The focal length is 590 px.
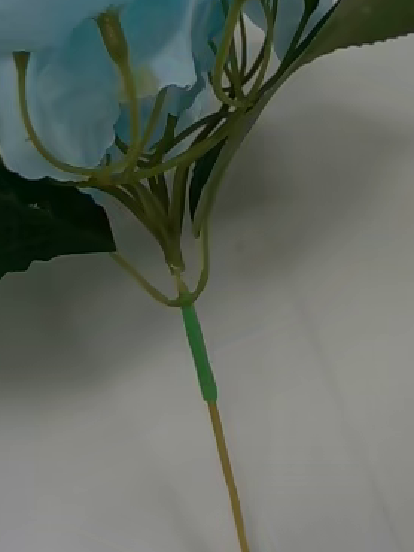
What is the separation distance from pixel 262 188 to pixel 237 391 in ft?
0.25

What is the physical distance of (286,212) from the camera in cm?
22.2

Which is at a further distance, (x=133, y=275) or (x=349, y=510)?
(x=349, y=510)

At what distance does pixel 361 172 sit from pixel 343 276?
0.141 ft

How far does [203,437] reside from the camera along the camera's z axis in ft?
0.70

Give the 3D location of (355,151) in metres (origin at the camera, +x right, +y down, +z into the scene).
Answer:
(0.060, -0.050, 0.230)

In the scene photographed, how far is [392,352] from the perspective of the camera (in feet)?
0.77

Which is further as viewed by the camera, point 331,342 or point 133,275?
point 331,342

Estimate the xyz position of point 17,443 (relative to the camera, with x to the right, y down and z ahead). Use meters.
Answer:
(-0.061, 0.053, 0.196)

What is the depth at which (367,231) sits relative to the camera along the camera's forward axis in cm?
23.2

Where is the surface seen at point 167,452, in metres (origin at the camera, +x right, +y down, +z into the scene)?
(-0.013, 0.061, 0.211)

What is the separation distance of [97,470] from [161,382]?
0.115ft

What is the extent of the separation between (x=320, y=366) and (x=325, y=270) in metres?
0.04

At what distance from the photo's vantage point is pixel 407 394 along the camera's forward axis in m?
0.24

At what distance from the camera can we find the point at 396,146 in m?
0.23

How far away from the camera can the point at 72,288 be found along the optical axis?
0.20m

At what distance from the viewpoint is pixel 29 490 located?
0.649 ft

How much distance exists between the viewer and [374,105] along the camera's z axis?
232 mm

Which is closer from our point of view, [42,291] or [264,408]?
[42,291]

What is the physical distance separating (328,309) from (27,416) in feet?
0.38
